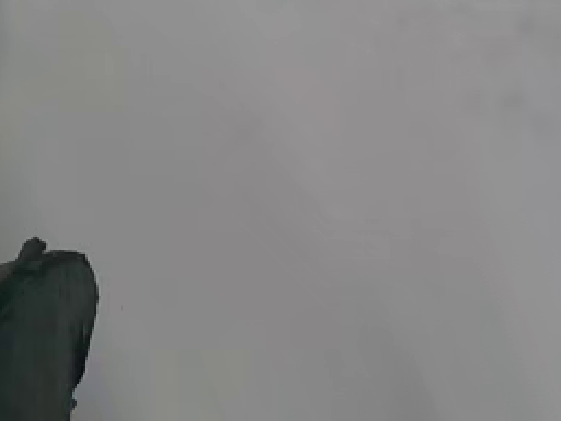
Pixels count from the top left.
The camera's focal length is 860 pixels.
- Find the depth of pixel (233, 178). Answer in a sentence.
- From where the picture was taken, pixel (233, 178) is about 0.179 m away.
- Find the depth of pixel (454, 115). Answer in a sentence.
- From where the picture was taken, pixel (454, 115) is about 0.191 m away.
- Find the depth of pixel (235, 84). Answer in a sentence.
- From where the picture was taken, pixel (235, 84) is about 0.185 m away.
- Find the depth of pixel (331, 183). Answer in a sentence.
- From where the picture was taken, pixel (331, 183) is about 0.182 m away.
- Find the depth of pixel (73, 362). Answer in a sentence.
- From where the picture was taken, pixel (73, 362) is about 0.095 m away.
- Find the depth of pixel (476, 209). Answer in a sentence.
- From where the picture was taken, pixel (476, 209) is about 0.184 m away.
